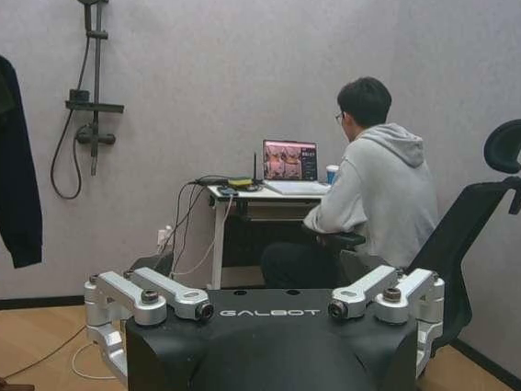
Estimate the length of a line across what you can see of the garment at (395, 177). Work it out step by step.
Actual span ≈ 39.9 cm
Opposite edges: (363, 234), (419, 138)
Apparent span = sqrt((419 - 363)^2 + (234 - 138)^2) = 111 px
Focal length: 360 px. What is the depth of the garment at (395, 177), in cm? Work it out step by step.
Depth = focal length * actual span / apparent span = 360 * 39.9 / 111 = 129.4 cm
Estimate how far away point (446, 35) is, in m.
1.984
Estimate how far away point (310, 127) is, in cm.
229.4
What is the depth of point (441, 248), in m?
1.109
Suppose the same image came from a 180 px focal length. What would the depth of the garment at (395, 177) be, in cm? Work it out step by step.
Depth = focal length * actual span / apparent span = 180 * 39.9 / 111 = 64.7 cm
